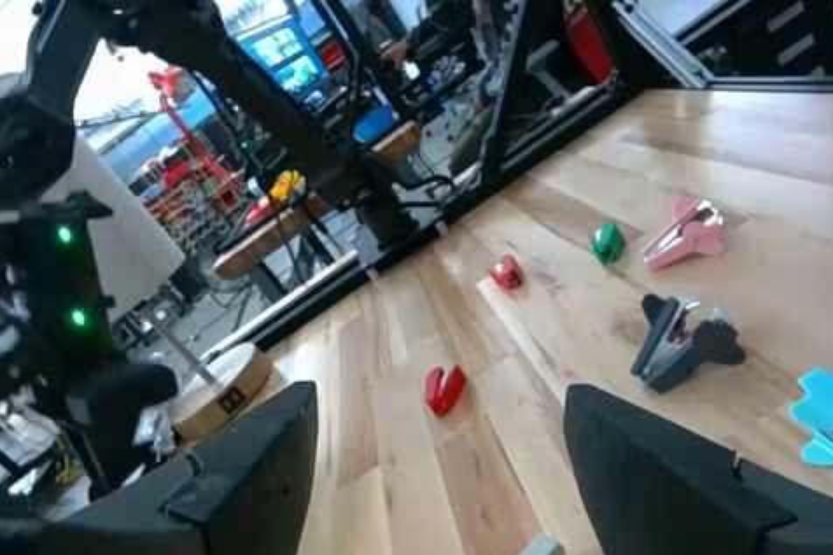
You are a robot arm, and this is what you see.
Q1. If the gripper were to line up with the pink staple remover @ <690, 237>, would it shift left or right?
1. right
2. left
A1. 1

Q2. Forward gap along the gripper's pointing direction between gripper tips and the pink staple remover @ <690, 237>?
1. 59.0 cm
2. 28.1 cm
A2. 2

